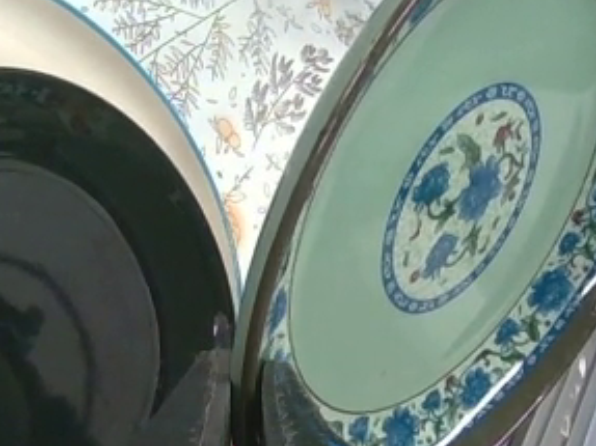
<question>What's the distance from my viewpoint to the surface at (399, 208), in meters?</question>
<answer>The surface at (399, 208) sits about 0.173 m away.</answer>
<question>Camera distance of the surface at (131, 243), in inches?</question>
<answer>10.1 in, roughly.</answer>
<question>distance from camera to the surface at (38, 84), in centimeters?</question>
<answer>That's 23.1 cm.</answer>
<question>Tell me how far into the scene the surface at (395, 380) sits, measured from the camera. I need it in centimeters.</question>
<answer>Looks like 19.7 cm.</answer>
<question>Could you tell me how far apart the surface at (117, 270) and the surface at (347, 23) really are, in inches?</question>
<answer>About 12.2 in.</answer>
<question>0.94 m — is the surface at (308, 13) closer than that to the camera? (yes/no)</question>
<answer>Yes</answer>
